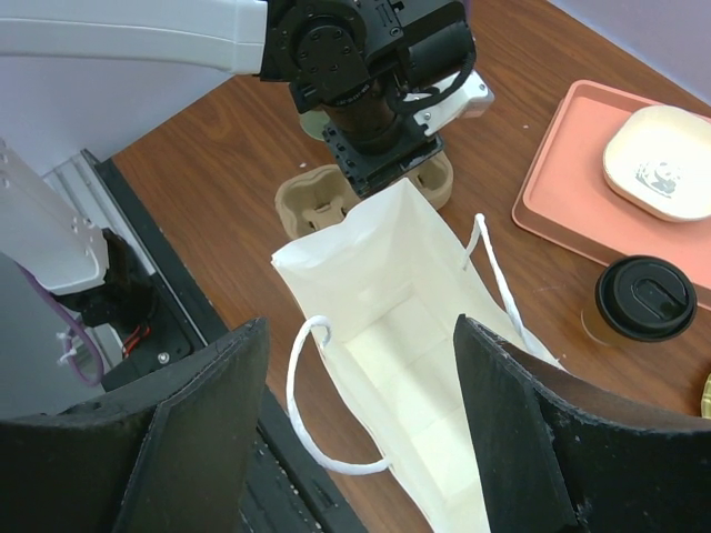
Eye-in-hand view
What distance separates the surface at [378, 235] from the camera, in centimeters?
~33.0 centimeters
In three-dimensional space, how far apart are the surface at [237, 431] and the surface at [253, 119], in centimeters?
~64.1 centimeters
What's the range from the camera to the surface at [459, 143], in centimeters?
~62.0 centimeters
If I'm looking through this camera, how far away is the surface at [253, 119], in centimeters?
~67.6 centimeters
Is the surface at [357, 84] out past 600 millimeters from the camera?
no
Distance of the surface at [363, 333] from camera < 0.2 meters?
no
